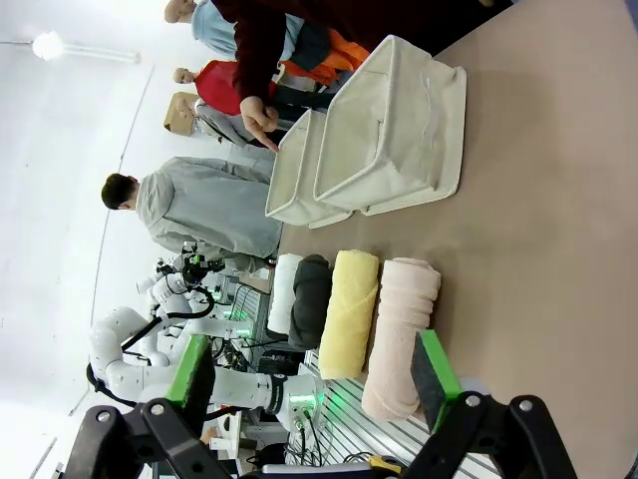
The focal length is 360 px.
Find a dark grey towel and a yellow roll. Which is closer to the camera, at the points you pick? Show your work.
Dark grey towel: at (313, 278), depth ≈ 78.4 cm
Yellow roll: at (355, 284), depth ≈ 59.6 cm
Depths: 59.6 < 78.4
Closer to the camera: yellow roll
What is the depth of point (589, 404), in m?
0.238
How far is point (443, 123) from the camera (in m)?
0.479
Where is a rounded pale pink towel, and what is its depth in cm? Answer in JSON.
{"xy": [411, 283], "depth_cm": 44.9}
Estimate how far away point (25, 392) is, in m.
3.489
